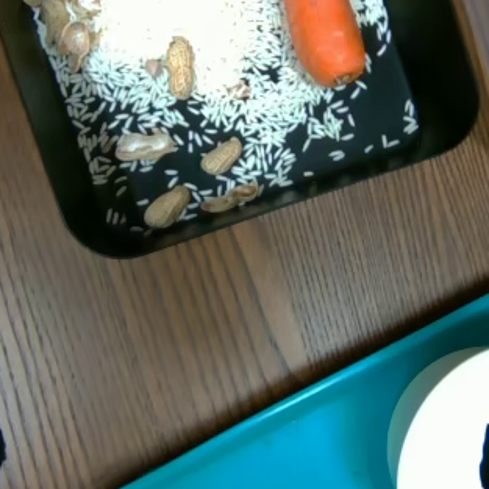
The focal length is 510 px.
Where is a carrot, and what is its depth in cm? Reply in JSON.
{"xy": [327, 39], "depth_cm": 22.5}
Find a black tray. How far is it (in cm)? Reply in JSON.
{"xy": [427, 42], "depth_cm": 23.9}
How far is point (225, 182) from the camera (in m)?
0.251
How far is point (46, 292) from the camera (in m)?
0.248
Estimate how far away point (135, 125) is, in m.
0.247
